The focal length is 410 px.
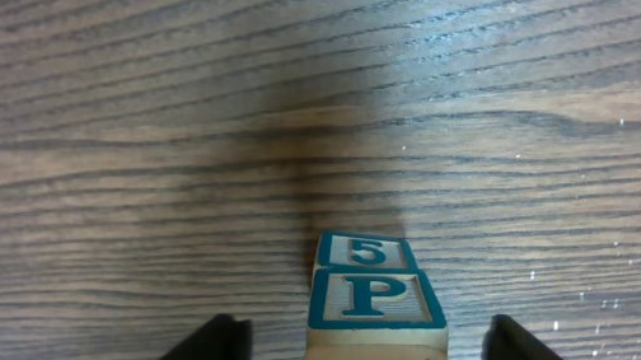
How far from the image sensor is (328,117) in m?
0.134

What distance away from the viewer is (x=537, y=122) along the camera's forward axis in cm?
12.9

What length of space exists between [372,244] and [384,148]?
32mm

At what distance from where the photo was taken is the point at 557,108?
0.420ft

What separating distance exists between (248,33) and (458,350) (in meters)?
0.132

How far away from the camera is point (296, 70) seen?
0.433 ft

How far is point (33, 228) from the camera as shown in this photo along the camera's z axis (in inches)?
5.85

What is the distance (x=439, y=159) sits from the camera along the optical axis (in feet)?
0.440

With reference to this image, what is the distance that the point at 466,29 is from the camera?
0.413 ft

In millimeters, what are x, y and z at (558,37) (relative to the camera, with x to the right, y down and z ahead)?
(74, -45, 124)

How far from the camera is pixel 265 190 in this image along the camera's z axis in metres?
0.140

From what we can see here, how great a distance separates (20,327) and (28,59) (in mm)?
96

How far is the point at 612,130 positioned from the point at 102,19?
0.544 feet

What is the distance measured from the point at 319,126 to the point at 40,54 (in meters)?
0.090

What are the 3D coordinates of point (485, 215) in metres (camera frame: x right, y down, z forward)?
(0.056, 0.012, 0.137)

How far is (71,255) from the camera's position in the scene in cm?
15.0

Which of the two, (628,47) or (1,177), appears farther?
(1,177)

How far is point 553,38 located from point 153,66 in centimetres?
12.6

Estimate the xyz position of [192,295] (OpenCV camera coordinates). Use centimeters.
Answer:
(-4.5, 4.1, 15.0)
